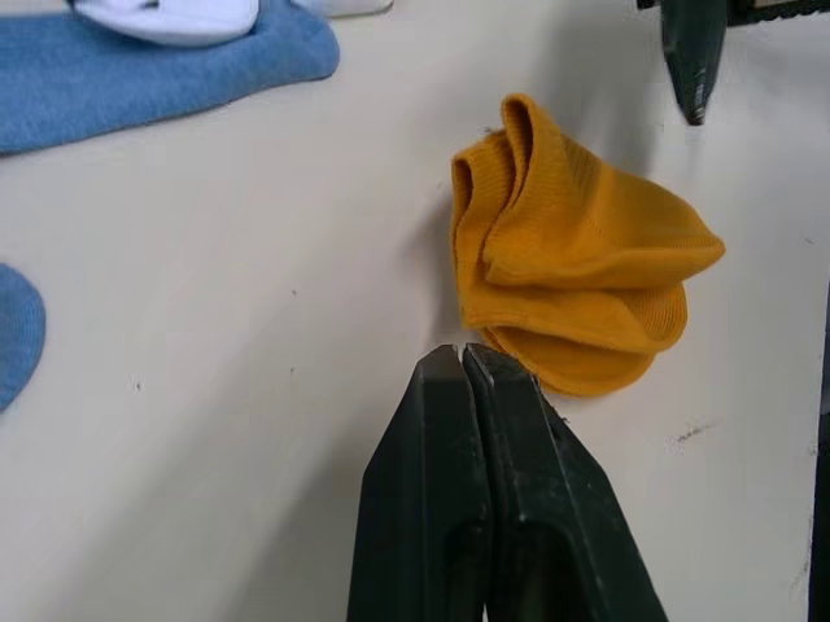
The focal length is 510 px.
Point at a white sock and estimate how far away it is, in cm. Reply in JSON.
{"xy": [177, 22], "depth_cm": 21.4}
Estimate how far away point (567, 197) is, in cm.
16.5
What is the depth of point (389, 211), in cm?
19.6
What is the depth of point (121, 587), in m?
0.122
